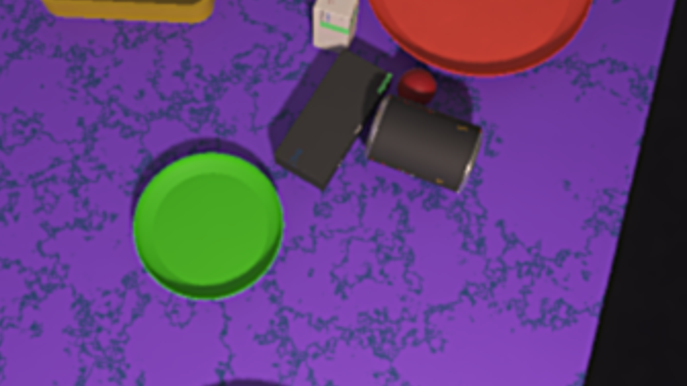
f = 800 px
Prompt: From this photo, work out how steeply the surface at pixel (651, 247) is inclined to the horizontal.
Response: ~90°

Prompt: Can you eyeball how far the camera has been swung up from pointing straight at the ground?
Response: ~16°

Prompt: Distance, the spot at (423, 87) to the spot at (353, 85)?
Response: ~75mm

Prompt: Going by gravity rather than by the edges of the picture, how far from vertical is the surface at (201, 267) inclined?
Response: ~90°

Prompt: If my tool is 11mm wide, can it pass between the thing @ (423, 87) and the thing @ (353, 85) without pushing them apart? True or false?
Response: false

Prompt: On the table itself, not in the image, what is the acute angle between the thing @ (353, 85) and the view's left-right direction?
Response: ~59°

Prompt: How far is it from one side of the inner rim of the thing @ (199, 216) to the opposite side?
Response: ~154mm

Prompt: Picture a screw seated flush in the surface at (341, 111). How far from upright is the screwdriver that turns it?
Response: ~0°

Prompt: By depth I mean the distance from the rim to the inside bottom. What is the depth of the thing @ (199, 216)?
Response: ~16mm

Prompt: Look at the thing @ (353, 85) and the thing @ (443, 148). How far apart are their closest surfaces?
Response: ~7mm

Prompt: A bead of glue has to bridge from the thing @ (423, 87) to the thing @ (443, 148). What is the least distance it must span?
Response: ~7mm

